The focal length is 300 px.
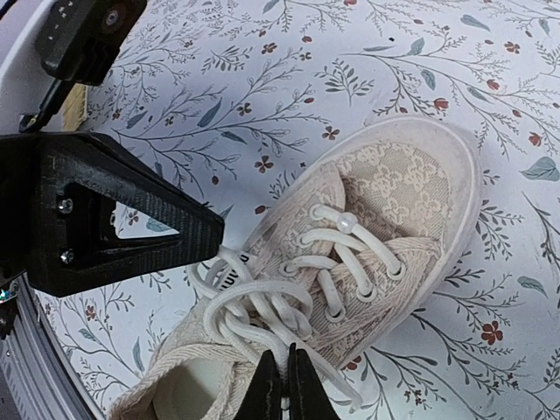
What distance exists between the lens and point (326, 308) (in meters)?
0.119

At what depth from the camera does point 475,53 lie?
19.3 centimetres

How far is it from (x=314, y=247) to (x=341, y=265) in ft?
0.049

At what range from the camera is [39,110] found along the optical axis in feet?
0.318

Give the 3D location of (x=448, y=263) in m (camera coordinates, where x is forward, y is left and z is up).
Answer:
(0.121, -0.077, -0.026)

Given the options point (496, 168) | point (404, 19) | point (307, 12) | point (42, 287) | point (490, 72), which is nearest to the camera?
point (42, 287)

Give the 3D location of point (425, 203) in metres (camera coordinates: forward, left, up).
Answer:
(0.129, -0.068, 0.002)

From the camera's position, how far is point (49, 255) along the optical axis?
0.303 ft

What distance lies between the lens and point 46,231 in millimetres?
90

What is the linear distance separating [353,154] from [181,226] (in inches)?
3.53

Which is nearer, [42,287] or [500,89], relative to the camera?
[42,287]

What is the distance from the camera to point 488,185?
16.1cm

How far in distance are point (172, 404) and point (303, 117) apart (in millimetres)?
218

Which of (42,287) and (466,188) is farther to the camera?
(466,188)

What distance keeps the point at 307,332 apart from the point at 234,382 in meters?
0.038

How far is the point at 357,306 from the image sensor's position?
0.385ft

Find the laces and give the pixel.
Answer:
[262,305]

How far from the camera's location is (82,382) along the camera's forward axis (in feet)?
0.686
